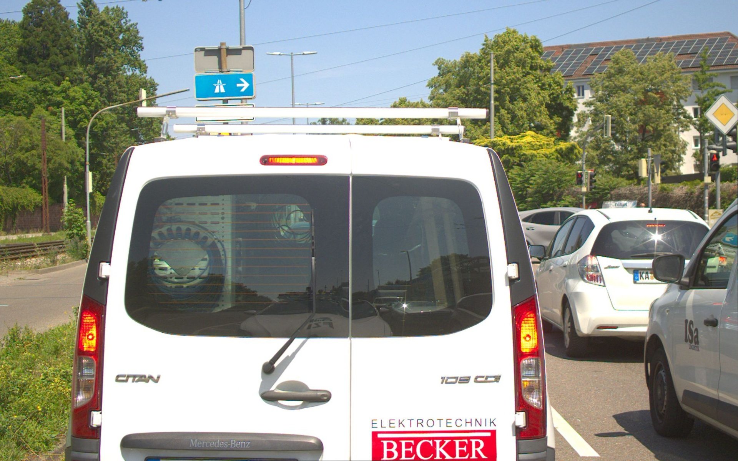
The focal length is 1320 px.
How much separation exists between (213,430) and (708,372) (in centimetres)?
423

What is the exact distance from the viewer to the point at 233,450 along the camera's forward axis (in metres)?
4.35

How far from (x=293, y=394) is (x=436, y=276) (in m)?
0.80

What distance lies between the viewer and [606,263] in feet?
42.1

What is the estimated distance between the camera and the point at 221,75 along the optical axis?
26.2 m

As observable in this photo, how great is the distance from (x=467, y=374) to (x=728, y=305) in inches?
139

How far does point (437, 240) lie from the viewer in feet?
15.6

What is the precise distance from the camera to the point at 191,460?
14.2 ft

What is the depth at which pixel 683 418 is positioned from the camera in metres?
8.49

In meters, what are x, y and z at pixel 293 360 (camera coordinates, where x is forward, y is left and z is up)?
(4.30, 0.24, -0.44)

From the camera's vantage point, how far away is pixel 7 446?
7.10 metres

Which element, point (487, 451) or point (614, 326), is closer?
point (487, 451)

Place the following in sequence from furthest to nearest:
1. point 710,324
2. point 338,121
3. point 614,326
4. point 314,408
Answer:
point 614,326 → point 710,324 → point 338,121 → point 314,408

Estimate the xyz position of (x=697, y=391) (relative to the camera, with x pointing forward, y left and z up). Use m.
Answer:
(8.05, -2.02, -1.00)

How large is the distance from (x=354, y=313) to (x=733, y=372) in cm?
361

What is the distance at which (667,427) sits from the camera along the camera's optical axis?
29.0 ft

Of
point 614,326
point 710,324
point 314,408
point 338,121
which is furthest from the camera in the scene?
point 614,326

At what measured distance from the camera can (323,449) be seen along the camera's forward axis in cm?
441

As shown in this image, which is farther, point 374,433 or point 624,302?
point 624,302

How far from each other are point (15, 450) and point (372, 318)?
11.4ft

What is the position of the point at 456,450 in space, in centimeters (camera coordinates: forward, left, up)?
(440, -30, -74)

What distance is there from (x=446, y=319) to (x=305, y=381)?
0.62 meters

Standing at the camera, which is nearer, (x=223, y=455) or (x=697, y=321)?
(x=223, y=455)
